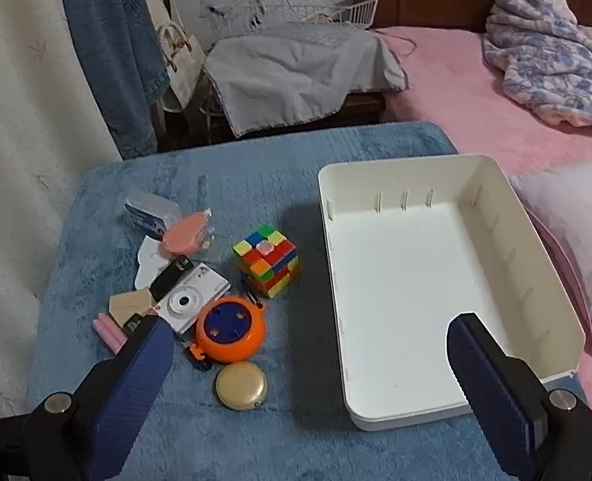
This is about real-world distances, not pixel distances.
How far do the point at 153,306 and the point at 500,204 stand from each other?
1.499ft

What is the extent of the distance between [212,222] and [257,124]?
557 millimetres

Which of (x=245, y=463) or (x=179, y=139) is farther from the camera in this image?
(x=179, y=139)

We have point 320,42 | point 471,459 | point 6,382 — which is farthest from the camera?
point 320,42

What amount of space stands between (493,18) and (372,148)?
3.123ft

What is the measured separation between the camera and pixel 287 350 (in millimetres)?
433

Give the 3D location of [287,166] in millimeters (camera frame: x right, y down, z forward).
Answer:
(-14, -119, 627)

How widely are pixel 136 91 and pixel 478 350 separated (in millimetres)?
906

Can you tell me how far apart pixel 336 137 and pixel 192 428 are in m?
0.512

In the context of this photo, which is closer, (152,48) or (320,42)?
(152,48)

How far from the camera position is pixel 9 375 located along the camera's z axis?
0.406m

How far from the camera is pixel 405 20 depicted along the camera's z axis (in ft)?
3.925

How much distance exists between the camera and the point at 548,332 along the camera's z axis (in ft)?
1.202

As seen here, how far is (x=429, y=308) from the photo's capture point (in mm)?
447

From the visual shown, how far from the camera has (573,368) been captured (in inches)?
12.27

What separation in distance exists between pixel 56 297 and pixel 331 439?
0.420 meters

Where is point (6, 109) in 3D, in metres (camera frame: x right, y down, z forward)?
(-0.454, -0.193, 0.467)

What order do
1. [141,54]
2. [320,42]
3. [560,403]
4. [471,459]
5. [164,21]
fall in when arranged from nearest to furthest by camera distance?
[560,403]
[471,459]
[141,54]
[164,21]
[320,42]

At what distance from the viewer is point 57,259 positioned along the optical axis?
53.8cm

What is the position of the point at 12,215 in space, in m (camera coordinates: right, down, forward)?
(-0.421, -0.029, 0.474)

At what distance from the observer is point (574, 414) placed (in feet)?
0.214

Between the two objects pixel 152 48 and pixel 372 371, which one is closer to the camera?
pixel 372 371

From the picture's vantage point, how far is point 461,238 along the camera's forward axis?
1.660 ft
